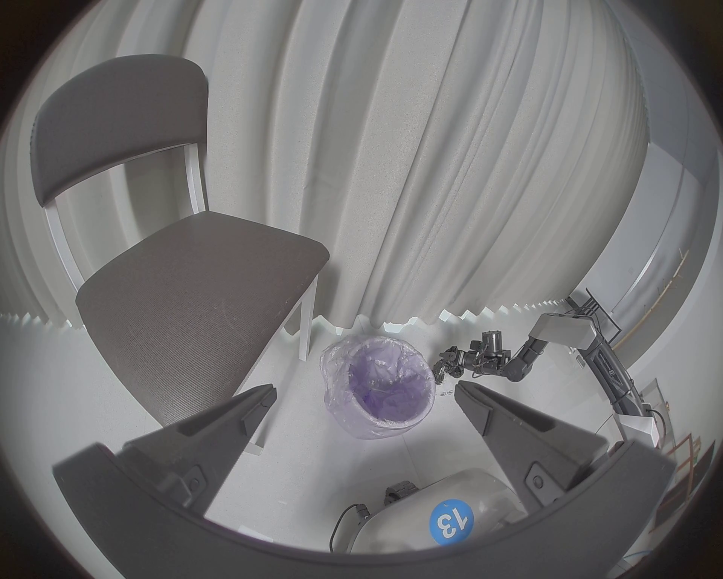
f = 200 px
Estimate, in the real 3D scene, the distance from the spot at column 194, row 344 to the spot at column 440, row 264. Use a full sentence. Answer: The spot at column 440, row 264 lies at a distance from the spot at column 194, row 344 of about 71.5 cm.
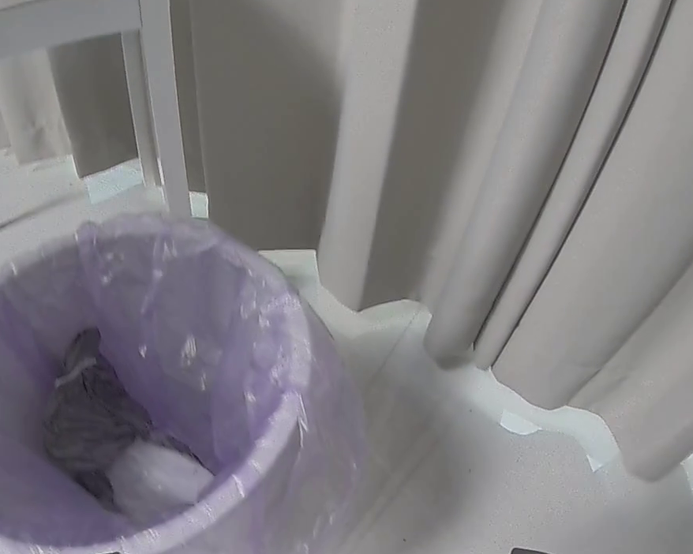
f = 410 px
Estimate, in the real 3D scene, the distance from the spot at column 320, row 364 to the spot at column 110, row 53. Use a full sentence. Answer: The spot at column 110, row 53 lies at a distance from the spot at column 320, row 364 of about 72.3 cm.
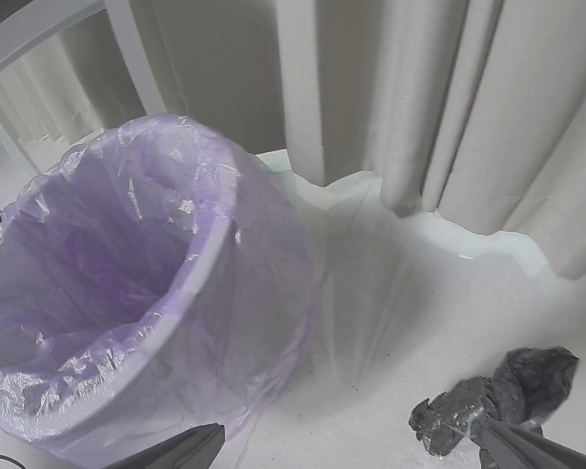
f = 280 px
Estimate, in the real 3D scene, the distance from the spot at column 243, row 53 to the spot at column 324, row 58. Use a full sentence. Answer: The spot at column 324, row 58 lies at a distance from the spot at column 243, row 53 of about 16.0 cm.
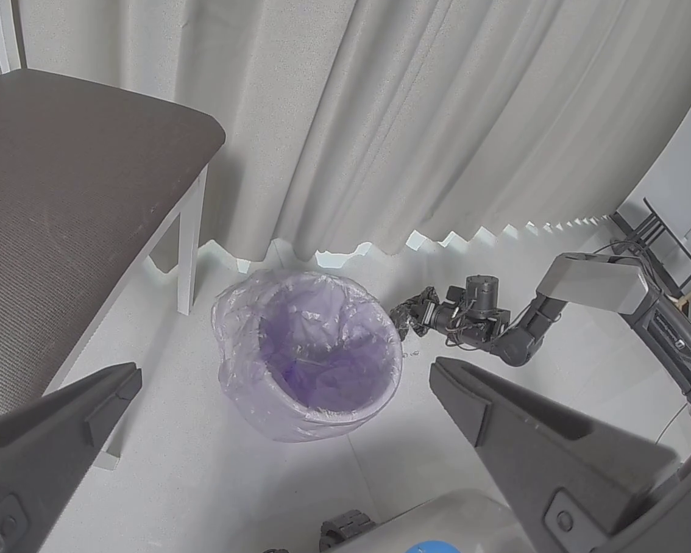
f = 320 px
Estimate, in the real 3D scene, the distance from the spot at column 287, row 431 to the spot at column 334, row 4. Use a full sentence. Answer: The spot at column 334, row 4 lies at a distance from the spot at column 287, row 431 of about 60.3 cm.
